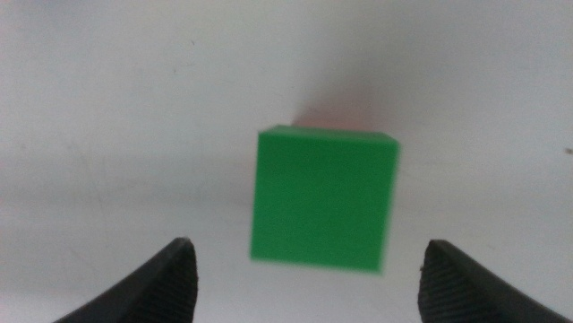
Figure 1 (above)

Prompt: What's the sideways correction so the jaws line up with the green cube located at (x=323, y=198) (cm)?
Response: right by 0.7 cm

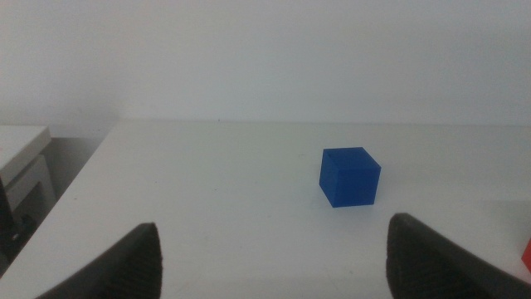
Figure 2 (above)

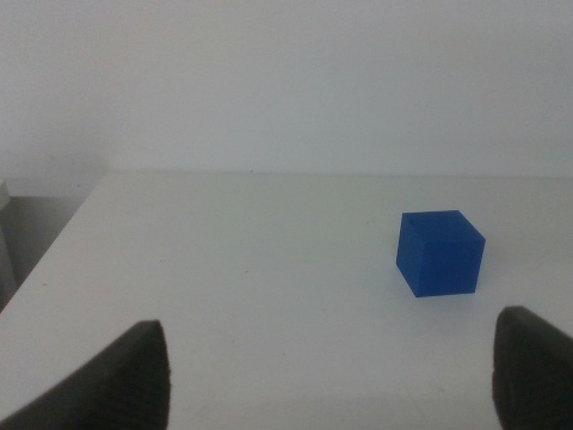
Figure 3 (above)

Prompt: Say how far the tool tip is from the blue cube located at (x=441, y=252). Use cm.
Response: about 31.6 cm

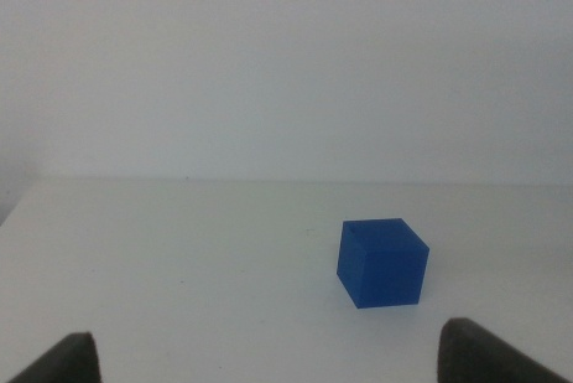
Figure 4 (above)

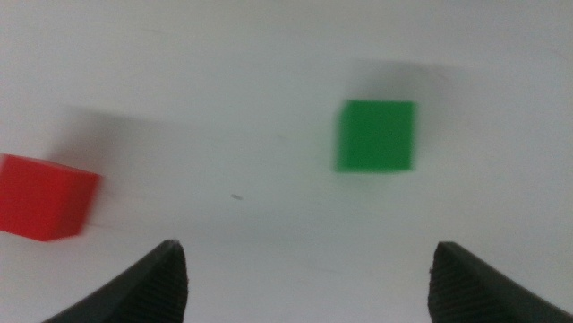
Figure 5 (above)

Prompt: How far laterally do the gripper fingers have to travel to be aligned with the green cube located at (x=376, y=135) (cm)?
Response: right by 5.8 cm

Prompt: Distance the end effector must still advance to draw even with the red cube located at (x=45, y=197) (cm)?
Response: about 14.2 cm

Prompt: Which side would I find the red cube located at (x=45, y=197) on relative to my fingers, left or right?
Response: left

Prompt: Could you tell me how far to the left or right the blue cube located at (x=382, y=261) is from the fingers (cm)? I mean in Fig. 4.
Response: right by 9.2 cm

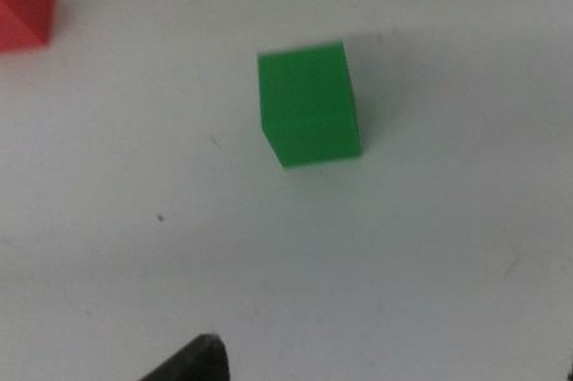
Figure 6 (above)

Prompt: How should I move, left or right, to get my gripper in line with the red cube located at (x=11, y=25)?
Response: left

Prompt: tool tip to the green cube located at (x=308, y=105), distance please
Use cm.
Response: about 22.7 cm

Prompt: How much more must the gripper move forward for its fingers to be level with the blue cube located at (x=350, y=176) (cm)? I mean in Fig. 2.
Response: about 28.3 cm

